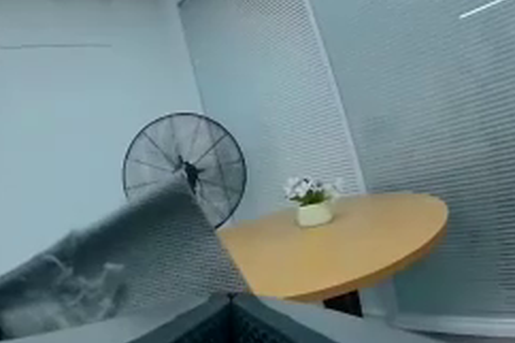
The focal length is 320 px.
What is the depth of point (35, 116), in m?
1.886
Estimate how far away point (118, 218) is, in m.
0.177
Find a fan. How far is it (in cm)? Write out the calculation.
Pixel: (186, 143)
Edge pixels: (130, 144), (246, 184)
Apparent size = √((246 - 130)² + (184 - 144)²) = 123 px
Real size ≈ 77.9 cm
Distance = focal length · real size / apparent size = 320 · 77.9 / 123 = 202.7 cm
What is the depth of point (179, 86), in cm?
249.9
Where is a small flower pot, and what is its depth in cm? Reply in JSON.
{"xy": [313, 216], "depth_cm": 109.2}
